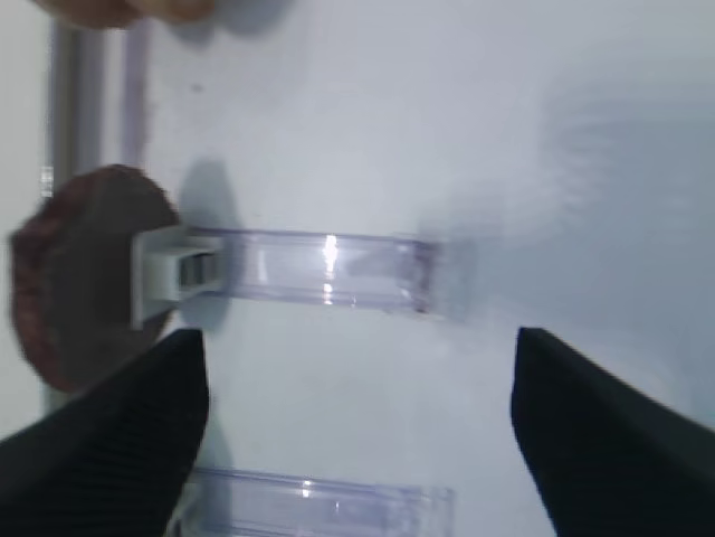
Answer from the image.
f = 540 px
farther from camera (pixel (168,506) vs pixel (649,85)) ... pixel (649,85)
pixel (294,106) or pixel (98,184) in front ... pixel (98,184)
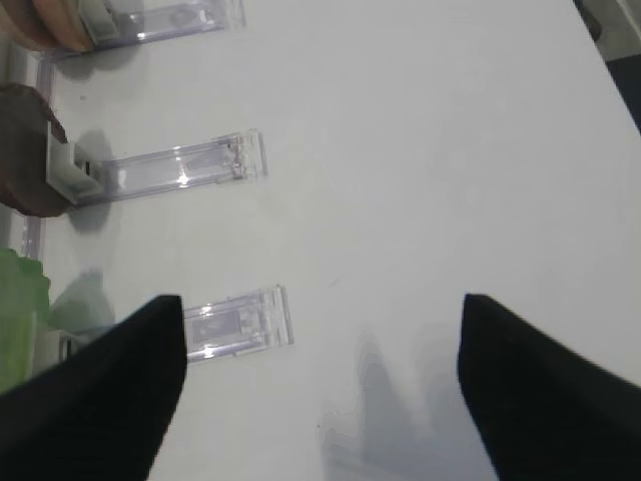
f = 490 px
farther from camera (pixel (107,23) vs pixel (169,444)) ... pixel (107,23)
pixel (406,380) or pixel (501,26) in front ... pixel (406,380)
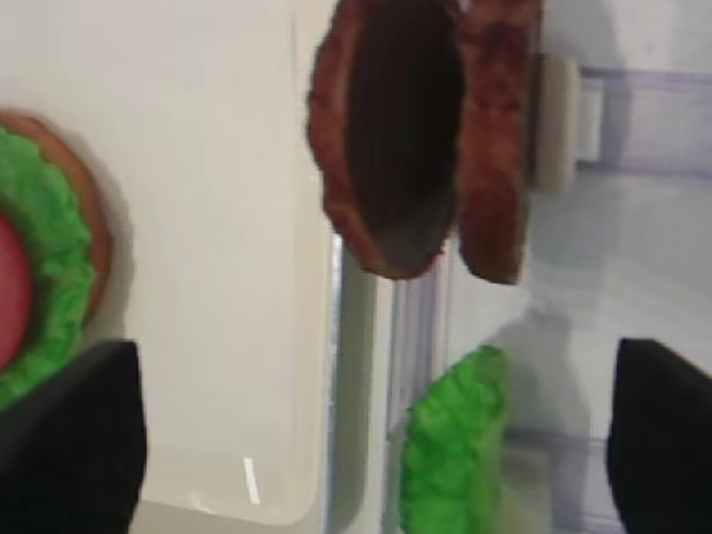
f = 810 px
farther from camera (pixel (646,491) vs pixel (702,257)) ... pixel (702,257)
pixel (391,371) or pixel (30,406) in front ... pixel (30,406)
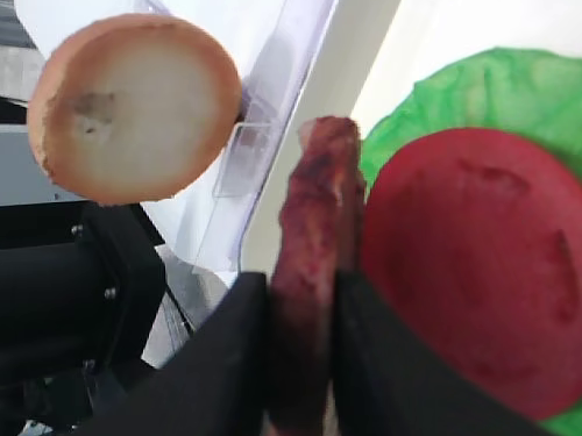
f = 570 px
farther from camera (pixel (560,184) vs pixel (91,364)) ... pixel (91,364)
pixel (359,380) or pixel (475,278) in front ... pixel (359,380)
